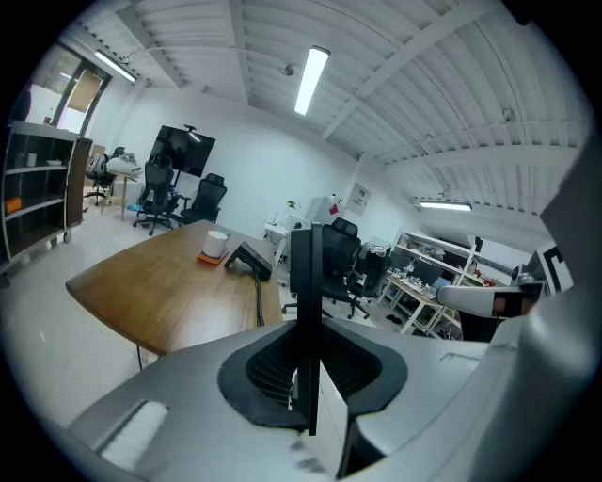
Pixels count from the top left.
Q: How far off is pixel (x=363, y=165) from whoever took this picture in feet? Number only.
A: 8.2
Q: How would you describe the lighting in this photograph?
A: The scene is brightly and clearly lit, with illuminated ceiling lights in view.
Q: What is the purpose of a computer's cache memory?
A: Cache memory stores frequently used data so that the processor can access it quickly.
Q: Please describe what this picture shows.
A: The picture shows a wide-angle view of an office or workshop with a wooden table, black office chairs, a wall-mounted style dark screen, shelving and part of a gripper in the foreground.
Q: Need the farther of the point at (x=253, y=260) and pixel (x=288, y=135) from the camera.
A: pixel (x=288, y=135)
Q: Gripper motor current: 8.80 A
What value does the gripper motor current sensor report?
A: 8.80 A
